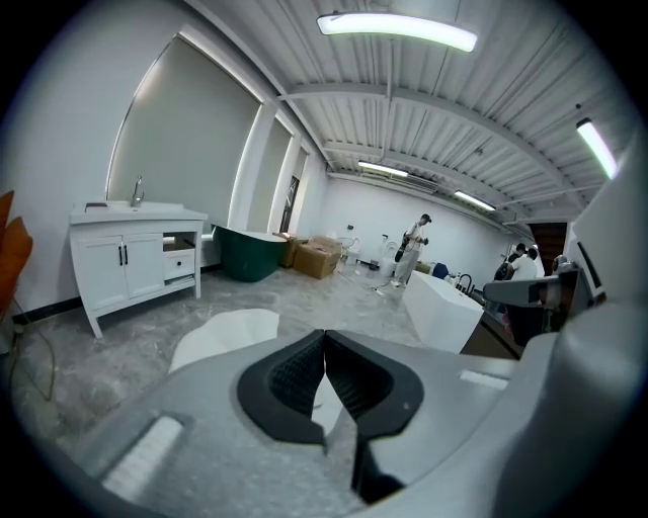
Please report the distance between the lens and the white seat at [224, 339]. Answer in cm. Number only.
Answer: 68.1
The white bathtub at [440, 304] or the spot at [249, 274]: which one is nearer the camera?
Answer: white bathtub at [440, 304]
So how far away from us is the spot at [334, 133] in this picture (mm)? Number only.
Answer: 2600
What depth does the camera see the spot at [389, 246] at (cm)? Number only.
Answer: 423.1
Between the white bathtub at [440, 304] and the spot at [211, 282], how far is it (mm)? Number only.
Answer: 2478
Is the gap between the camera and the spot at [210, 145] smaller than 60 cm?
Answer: No
